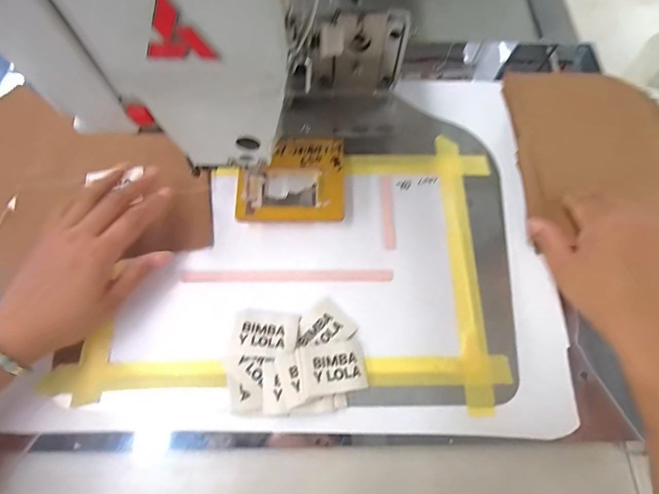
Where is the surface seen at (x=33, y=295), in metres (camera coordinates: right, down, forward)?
(-0.222, 0.036, 0.269)

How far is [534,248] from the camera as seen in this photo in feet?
1.16

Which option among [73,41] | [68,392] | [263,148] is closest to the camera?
[73,41]

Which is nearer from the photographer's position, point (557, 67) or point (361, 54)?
point (361, 54)

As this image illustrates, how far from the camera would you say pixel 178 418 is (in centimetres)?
29.9

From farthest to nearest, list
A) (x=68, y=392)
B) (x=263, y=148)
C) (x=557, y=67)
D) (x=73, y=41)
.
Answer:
(x=557, y=67) > (x=68, y=392) > (x=263, y=148) > (x=73, y=41)

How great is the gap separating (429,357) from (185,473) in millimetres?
227

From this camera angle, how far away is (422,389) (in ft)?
1.02

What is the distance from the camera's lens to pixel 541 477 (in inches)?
11.90

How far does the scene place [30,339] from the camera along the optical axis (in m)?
0.27

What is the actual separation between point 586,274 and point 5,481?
521 mm

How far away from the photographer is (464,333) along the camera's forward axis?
1.070 feet

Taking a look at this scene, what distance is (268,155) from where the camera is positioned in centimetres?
28.7

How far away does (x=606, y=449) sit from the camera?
31.1cm

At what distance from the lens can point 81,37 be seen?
190 mm

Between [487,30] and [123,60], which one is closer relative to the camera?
[123,60]

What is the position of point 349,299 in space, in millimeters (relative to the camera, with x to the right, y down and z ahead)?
(18, 49, 335)

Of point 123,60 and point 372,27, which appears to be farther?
point 372,27

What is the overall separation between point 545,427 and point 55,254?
1.372 feet

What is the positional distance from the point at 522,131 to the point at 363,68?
193 millimetres

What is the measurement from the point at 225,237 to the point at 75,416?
7.62 inches

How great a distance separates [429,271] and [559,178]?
0.543 feet

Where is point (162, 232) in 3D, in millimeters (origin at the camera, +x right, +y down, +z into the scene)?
(-163, -14, 351)
